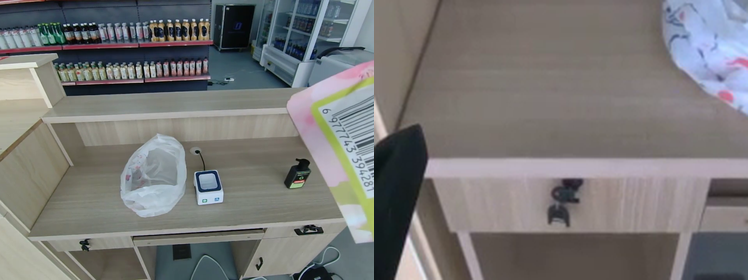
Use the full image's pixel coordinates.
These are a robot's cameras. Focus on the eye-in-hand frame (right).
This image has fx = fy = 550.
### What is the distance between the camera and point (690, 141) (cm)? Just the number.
54

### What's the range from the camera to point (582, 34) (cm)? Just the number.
66

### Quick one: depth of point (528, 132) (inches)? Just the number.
22

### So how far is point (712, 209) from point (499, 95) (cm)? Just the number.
26

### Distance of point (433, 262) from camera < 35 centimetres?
No.

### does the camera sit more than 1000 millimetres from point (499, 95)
No.

